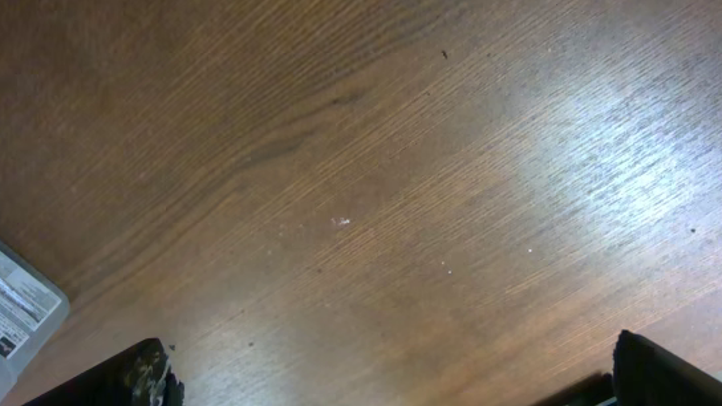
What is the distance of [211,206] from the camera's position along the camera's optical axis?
0.29 metres

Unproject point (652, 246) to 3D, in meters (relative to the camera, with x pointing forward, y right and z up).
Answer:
(0.305, 0.213, -0.031)

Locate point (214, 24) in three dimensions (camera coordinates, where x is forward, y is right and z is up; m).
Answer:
(0.238, -0.080, 0.098)

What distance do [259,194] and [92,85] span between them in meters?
0.11

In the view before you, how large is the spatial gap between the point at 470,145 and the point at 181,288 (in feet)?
0.74

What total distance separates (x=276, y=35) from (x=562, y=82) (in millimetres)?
169

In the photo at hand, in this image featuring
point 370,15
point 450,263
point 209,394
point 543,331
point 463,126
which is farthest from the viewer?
point 209,394

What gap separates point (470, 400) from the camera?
0.37m

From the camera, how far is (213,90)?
253 millimetres

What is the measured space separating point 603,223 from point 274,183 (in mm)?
228

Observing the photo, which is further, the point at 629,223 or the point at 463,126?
the point at 629,223

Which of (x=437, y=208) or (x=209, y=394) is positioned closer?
(x=437, y=208)

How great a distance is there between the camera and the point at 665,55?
246mm

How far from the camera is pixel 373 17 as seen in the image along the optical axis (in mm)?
237

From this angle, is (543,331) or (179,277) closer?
(179,277)

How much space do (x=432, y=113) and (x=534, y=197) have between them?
93 mm

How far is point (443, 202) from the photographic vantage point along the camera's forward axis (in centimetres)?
28.7

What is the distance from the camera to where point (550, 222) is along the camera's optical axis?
0.29m

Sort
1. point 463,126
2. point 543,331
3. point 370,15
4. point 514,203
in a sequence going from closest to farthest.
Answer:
point 370,15 < point 463,126 < point 514,203 < point 543,331

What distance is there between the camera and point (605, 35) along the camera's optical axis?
241mm

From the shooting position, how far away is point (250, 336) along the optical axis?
337 mm

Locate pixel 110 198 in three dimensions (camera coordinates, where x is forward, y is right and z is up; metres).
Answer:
(0.283, -0.162, 0.003)

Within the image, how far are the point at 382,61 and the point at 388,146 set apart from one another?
51 millimetres
